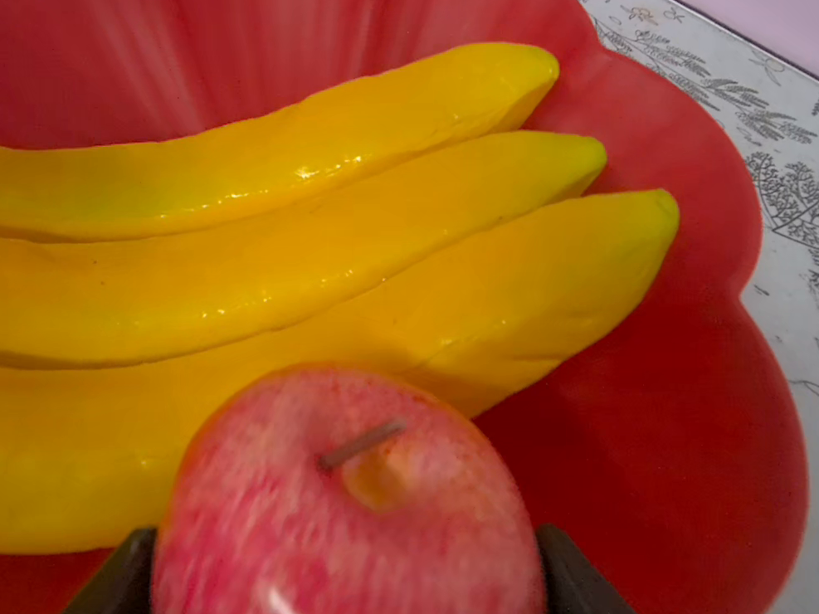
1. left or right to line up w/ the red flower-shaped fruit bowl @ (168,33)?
left
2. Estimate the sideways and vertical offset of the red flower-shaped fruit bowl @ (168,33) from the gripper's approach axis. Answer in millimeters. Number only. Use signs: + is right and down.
[-62, -59]
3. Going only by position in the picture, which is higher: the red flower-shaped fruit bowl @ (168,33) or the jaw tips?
the red flower-shaped fruit bowl @ (168,33)
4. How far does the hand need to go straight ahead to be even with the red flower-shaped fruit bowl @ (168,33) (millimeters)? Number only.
156
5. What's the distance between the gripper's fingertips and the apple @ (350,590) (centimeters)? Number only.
2.6
